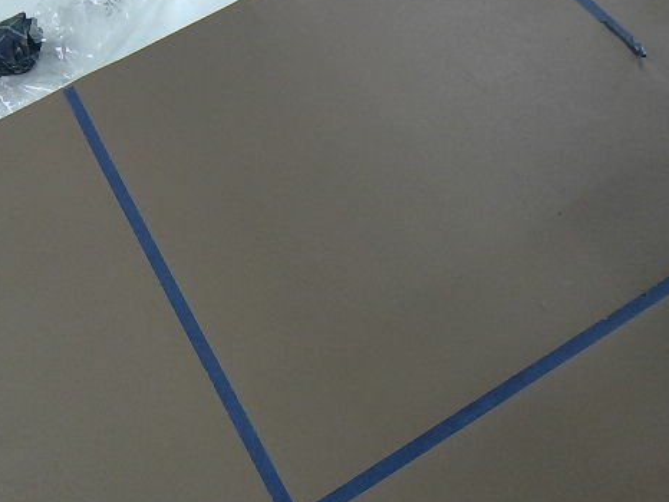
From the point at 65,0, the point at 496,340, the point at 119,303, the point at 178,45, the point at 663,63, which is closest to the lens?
the point at 496,340

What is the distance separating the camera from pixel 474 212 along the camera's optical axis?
1.544 ft

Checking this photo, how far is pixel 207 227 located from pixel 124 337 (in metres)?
0.10

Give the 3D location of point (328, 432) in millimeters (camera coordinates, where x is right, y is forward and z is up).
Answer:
(-4, 413, -113)

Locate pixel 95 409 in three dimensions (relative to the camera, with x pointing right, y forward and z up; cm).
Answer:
(-15.5, 43.3, -10.3)

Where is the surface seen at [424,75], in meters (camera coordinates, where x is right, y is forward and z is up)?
(0.071, 0.528, 0.139)

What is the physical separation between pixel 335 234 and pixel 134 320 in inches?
5.94

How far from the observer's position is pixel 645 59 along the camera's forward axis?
1.688 ft

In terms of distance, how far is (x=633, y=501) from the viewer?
1.246 feet

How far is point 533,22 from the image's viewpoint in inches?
21.33

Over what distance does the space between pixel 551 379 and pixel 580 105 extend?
0.21 m

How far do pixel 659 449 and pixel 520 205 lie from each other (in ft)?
0.59

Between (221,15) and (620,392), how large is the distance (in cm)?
43.3

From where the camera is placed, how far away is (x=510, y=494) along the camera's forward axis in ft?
1.27

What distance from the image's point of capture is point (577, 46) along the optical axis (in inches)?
20.73

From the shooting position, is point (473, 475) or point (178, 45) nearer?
point (473, 475)

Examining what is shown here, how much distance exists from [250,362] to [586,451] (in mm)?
214

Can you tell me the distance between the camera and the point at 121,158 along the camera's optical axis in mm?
520

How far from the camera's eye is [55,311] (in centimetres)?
46.7

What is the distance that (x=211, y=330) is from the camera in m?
0.45

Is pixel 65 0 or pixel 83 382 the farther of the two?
pixel 65 0

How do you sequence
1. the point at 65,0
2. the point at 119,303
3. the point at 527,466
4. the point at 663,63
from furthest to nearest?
1. the point at 65,0
2. the point at 663,63
3. the point at 119,303
4. the point at 527,466

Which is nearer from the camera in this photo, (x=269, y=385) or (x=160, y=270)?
(x=269, y=385)
